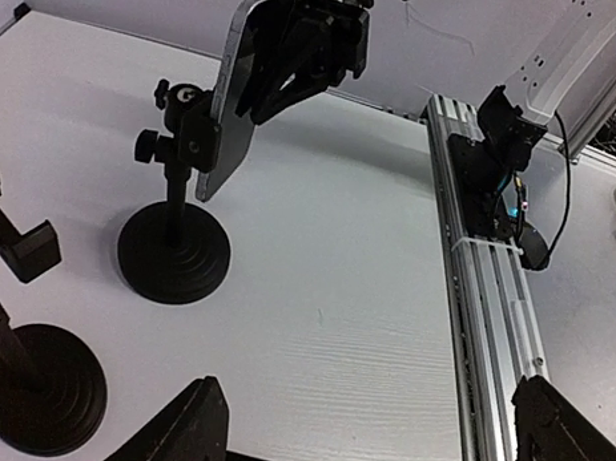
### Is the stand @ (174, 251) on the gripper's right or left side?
left

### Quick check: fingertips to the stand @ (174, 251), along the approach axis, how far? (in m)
approximately 0.26 m

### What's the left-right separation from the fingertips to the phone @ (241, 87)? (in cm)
left by 8 cm

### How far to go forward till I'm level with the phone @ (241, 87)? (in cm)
approximately 19 cm

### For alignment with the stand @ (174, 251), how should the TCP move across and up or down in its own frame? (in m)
left by 0.18 m and down by 0.15 m

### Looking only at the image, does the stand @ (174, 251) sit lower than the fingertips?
no

